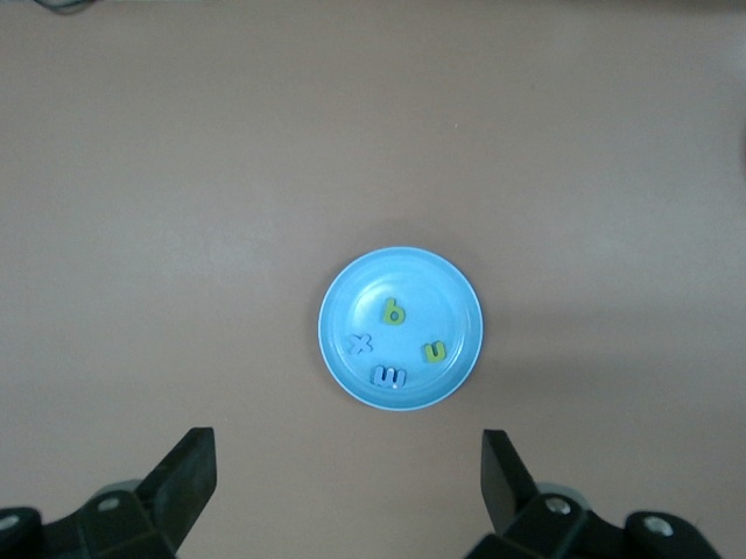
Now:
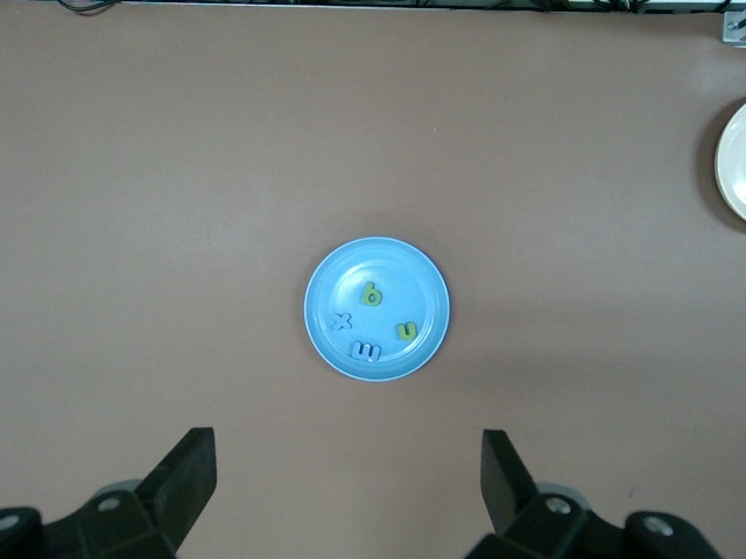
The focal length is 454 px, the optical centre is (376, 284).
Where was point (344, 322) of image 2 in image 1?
[363, 344]
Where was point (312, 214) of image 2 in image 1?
[323, 225]
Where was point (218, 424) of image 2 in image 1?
[224, 466]
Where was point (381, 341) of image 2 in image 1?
[406, 365]
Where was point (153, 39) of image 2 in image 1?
[140, 37]
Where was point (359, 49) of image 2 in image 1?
[369, 41]
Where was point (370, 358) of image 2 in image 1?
[394, 384]
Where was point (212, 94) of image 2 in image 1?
[207, 96]
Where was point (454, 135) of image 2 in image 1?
[477, 131]
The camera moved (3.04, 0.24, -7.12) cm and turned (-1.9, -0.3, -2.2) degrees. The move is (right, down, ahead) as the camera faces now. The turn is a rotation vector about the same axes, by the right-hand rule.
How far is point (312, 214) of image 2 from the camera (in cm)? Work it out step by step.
In image 1: (323, 225)
Lens distortion: small
Corrected for the turn = (323, 225) rotated by (1.9, 0.3, 2.2) degrees = (328, 208)
Shift in x = 328 - 312 = 16 px
Pixels from centre = 328 - 376 = -48 px
Depth = (focal length * move right - pixels from centre * move ahead) / shift = (454 * 3.04 - (-48) * (-7.12)) / 16 = (1380.16 - 341.76) / 16 = 1038.4 / 16 = 64.9 cm
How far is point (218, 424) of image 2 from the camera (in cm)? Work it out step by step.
In image 1: (224, 466)
Lens distortion: small
Corrected for the turn = (224, 466) rotated by (1.9, 0.3, 2.2) degrees = (222, 443)
Shift in y = 443 - 424 = 19 px
Pixels from centre = 443 - 284 = 159 px
Depth = (focal length * move down - pixels from centre * move ahead) / shift = (454 * 0.24 - 159 * (-7.12)) / 19 = (108.96 - (-1132.08)) / 19 = 1241.04 / 19 = 65.3 cm
